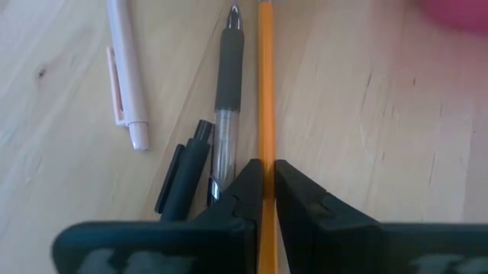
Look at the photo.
How big is the sideways gap from the hand to the black grip near (229, 81), and which way? (Unit: m)

Left by 0.016 m

Robot, how far are your fingertips from the orange pencil near (268, 254)? (Unit: m)

0.031 m

Test item: indicate whether the pen near (127, 101) is located left or right of the gripper.

Left

How far away from the viewer does the pen near (127, 101) sit? (Unit: m)

0.098 m

In the wrist cam view, is the pen near (127, 101) up or down from where the gripper points, and by how much? (Unit: m)

Up by 0.034 m

